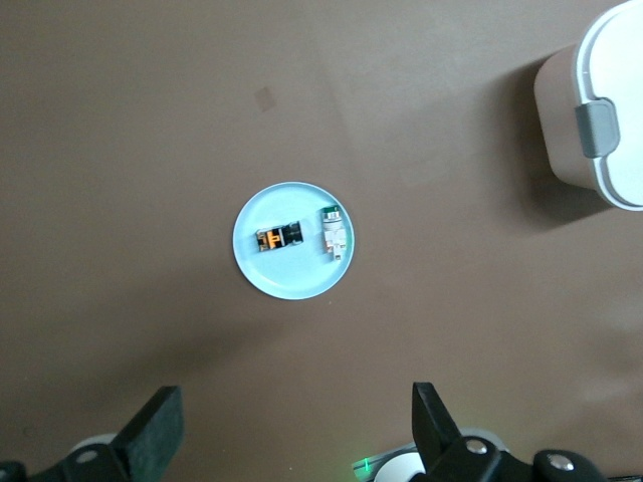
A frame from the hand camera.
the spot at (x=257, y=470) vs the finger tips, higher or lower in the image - lower
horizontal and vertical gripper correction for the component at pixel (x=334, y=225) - 2.3 cm right / 5.5 cm up
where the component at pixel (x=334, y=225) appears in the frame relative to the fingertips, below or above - above
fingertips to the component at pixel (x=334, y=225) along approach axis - 42.0 cm
